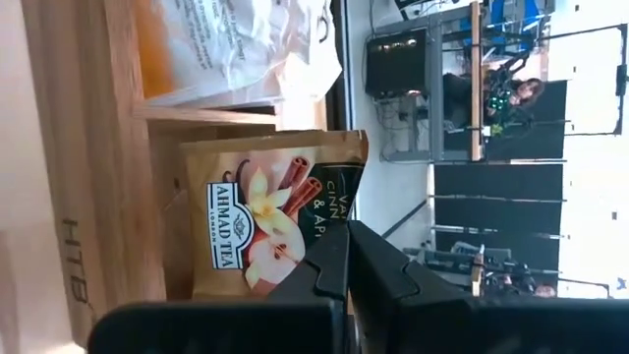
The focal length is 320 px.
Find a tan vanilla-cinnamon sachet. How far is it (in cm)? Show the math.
Position in the image: (273, 183)
Edges: (190, 220), (350, 208)
Apparent span = sqrt((350 - 190)**2 + (220 - 208)**2) = 160 px
True span ~ 6.2 cm
Distance = focal length * true span / apparent span = 320 * 6.2 / 160 = 12.4 cm
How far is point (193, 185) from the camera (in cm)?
12.2
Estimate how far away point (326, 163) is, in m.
0.111
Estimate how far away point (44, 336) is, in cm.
11.5
